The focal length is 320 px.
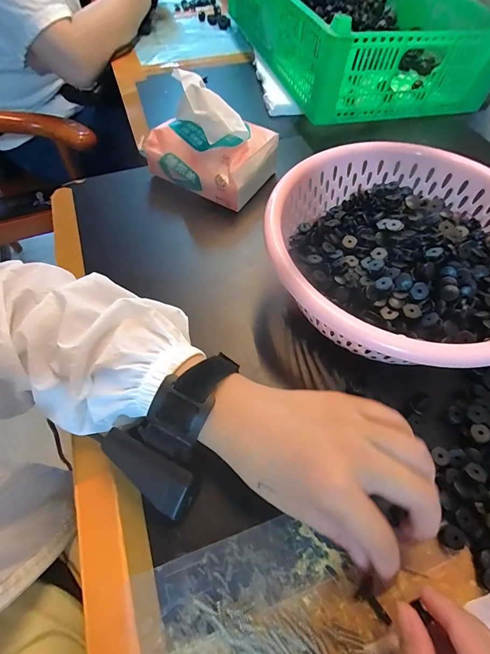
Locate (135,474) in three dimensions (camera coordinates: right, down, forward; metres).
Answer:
(-0.071, 0.095, 0.209)

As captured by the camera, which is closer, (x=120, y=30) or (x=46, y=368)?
(x=46, y=368)

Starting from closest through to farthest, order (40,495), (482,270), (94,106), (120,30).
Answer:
(482,270) → (40,495) → (120,30) → (94,106)

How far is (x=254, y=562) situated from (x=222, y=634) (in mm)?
40

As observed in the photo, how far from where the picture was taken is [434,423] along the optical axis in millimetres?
263

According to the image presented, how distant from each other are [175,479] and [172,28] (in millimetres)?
881

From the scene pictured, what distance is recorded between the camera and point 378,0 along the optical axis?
61.0 cm

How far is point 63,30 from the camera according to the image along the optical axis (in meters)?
0.54

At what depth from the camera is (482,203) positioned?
302 mm

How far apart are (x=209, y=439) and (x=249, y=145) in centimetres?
31.8

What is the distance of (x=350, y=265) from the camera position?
0.961 ft

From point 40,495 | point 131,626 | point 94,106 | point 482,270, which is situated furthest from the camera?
point 94,106

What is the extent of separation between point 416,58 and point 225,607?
0.76 meters

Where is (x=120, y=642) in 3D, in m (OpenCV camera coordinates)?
(-0.073, 0.187, 0.192)

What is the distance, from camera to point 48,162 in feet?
2.71

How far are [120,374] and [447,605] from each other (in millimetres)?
221

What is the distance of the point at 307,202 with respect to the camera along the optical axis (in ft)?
1.06

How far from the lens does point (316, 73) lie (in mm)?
431

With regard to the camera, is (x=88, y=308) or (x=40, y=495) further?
(x=40, y=495)

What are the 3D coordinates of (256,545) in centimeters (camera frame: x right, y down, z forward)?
(0.7, 14.7, 21.8)

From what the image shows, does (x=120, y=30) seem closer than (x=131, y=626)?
No

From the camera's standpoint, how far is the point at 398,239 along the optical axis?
0.29 metres

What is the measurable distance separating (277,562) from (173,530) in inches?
2.87
